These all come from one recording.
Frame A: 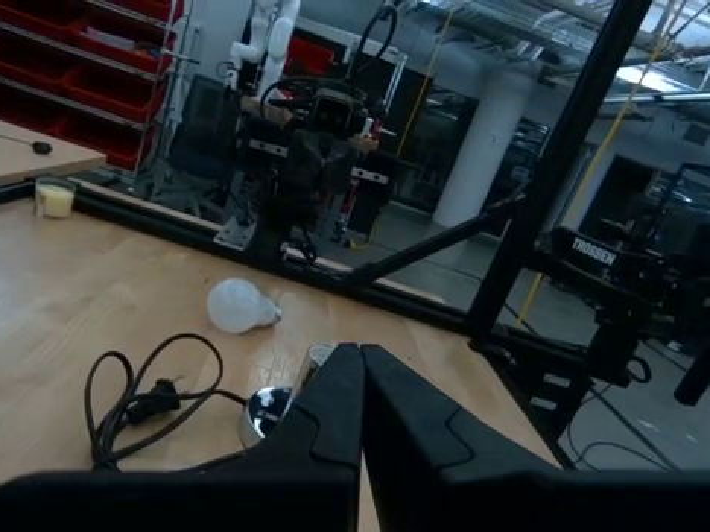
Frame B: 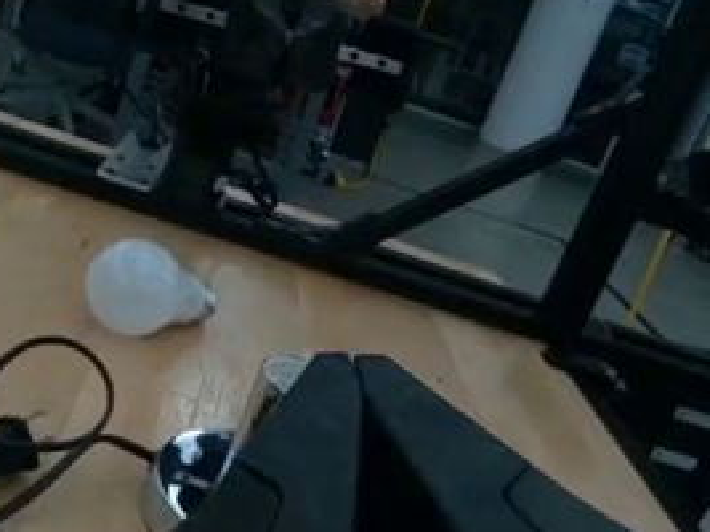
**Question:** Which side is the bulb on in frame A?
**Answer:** left

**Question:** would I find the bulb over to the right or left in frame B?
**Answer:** left

